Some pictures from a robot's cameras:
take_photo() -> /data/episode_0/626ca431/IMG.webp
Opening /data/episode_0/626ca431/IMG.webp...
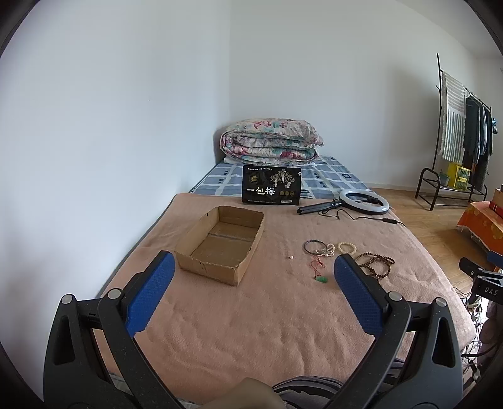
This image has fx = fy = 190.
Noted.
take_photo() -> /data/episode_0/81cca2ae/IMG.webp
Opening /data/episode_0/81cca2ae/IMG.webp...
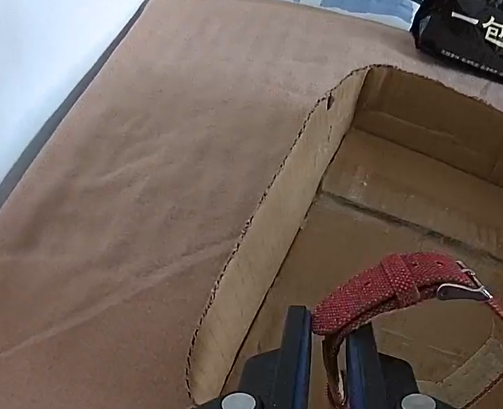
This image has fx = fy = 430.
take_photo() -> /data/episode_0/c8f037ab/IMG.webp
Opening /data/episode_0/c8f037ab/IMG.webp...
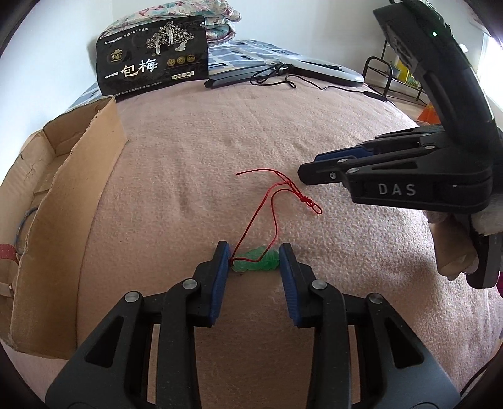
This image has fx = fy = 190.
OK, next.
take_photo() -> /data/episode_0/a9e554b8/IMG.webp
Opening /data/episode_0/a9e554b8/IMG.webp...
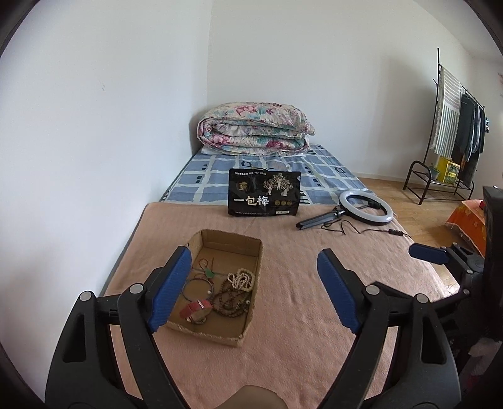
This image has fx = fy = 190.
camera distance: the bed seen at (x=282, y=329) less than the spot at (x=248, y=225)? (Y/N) Y
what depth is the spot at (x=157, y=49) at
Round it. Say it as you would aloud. Fifty-one centimetres
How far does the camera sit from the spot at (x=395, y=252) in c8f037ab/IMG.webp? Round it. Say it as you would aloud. Twelve centimetres
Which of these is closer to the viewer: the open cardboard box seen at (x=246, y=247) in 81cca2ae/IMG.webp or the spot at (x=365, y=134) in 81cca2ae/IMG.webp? The open cardboard box seen at (x=246, y=247) in 81cca2ae/IMG.webp
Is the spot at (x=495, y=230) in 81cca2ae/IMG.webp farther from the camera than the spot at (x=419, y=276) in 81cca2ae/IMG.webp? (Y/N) Y
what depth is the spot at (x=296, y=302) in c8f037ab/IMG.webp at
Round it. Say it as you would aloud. Seven centimetres
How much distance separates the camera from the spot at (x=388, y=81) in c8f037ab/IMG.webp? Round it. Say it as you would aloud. One hundred sixteen centimetres
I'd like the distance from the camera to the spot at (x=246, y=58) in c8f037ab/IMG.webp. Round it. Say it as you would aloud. Fifty-six centimetres
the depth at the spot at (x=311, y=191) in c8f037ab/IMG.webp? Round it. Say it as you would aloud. Sixteen centimetres
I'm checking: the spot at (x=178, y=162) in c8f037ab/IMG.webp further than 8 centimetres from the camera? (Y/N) Y
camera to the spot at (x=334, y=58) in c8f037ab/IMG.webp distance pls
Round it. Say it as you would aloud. One hundred forty-one centimetres
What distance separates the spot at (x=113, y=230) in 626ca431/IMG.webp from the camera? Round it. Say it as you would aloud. Forty-three centimetres
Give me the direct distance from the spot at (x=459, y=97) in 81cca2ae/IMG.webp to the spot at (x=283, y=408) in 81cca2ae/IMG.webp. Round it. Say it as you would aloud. Twenty-seven centimetres
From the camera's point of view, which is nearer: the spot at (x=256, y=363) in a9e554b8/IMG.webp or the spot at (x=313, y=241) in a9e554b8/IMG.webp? The spot at (x=256, y=363) in a9e554b8/IMG.webp
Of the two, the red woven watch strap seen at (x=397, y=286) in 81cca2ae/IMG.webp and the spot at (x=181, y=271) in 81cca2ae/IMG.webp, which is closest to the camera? The red woven watch strap seen at (x=397, y=286) in 81cca2ae/IMG.webp
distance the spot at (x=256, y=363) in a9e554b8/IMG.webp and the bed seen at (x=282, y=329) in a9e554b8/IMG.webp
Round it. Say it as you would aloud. Nine centimetres
